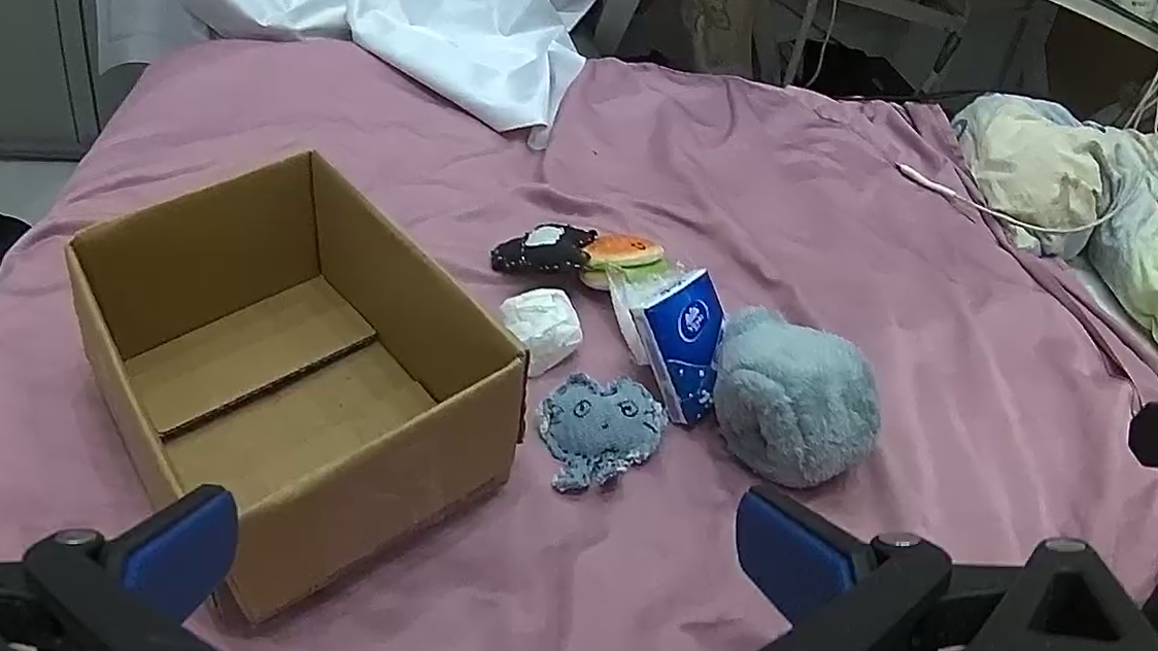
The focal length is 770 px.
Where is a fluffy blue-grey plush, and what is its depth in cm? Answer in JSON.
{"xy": [797, 409], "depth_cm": 34.0}
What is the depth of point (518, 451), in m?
0.396
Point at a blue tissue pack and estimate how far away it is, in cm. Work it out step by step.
Pixel: (678, 320)
Edges: (666, 285), (711, 407)
Span in pixels = sqrt((711 - 666)**2 + (407 - 285)**2) = 130 px
Physical span ~ 7.2 cm
Distance from the camera = focal length * physical span / span in pixels = 770 * 7.2 / 130 = 42.6 cm
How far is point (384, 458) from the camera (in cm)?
29.1
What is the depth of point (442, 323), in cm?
37.4
